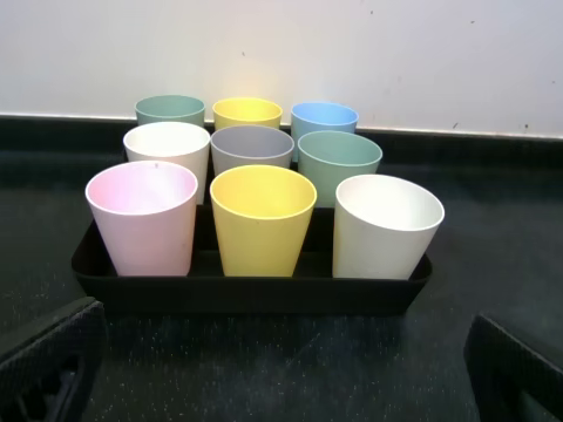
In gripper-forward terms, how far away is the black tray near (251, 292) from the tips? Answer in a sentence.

Ignoring sideways offset, the black tray is ahead of the fingertips along the gripper's pointing direction by 6 inches.

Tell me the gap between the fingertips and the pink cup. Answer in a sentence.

The straight-line distance between the gripper tips and the pink cup is 6 inches.

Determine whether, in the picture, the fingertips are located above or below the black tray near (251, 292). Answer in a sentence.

In the picture, the fingertips are below the black tray near (251, 292).

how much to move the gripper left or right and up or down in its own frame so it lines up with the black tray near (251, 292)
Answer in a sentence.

The sideways and vertical offset from the gripper's axis to the black tray near (251, 292) is 1 inch to the left and 4 inches down.

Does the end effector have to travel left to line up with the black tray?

yep

